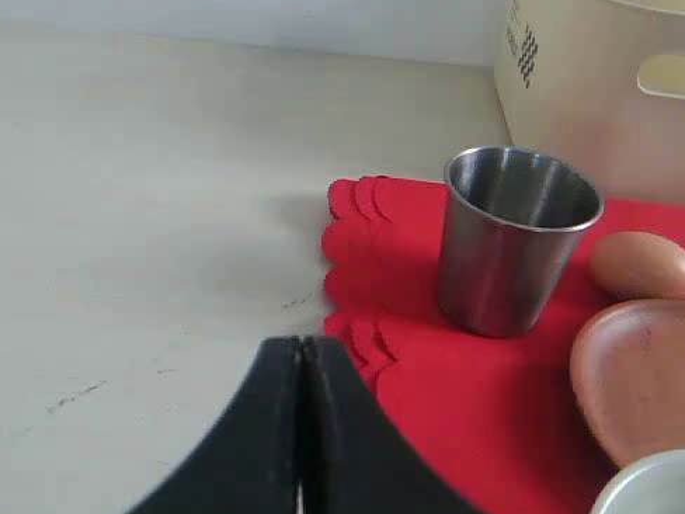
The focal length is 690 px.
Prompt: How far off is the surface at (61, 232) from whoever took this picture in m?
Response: 0.410 m

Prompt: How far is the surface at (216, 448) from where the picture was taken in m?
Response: 0.082 m

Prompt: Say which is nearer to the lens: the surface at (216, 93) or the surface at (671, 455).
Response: the surface at (671, 455)

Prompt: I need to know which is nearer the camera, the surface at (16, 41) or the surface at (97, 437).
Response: the surface at (97, 437)

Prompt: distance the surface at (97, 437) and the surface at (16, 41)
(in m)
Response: 0.457 m

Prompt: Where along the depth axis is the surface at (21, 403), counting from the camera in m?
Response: 0.315 m

